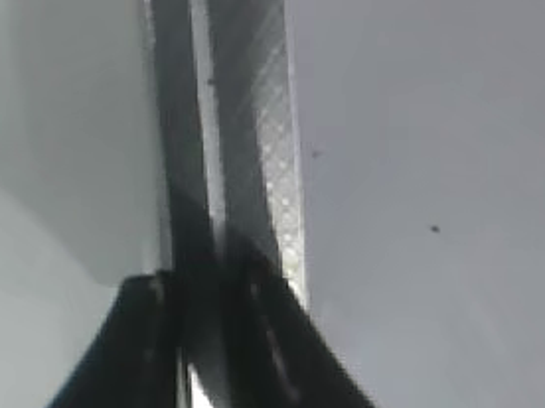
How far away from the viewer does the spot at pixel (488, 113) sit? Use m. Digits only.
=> 0.140
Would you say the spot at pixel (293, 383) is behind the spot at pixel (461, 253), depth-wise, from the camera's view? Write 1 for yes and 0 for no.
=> 0
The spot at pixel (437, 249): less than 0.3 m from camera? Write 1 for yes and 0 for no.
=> 1
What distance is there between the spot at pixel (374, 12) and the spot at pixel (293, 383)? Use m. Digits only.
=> 0.057
